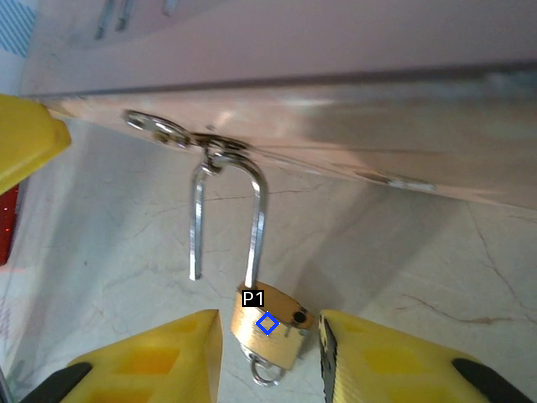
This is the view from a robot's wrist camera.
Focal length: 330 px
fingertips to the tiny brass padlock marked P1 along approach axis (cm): 1.8
